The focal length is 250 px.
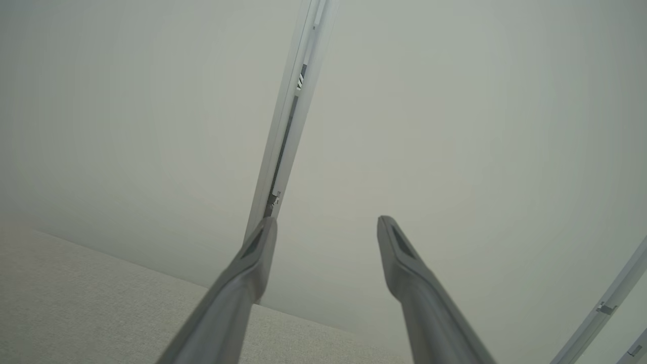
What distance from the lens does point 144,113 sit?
0.55 meters

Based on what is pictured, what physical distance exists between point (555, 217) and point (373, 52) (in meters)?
0.57

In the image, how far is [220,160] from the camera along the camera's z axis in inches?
22.44

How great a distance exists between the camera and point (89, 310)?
0.33 m

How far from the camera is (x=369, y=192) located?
1.900 feet

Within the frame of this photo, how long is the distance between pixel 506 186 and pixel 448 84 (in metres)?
0.27

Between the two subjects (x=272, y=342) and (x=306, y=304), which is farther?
(x=306, y=304)

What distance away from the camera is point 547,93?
51.6 cm

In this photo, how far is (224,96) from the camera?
537 millimetres

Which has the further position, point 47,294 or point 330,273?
point 330,273

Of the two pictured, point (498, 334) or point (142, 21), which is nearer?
point (142, 21)

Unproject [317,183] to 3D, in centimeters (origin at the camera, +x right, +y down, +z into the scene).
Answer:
(-1.4, -4.1, 57.6)

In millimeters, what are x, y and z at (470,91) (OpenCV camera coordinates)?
(310, -233, 522)

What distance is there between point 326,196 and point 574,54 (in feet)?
2.01

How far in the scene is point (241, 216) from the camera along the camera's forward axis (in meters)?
0.60

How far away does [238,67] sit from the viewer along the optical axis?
52.2 centimetres

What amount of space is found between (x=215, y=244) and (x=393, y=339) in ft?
1.77
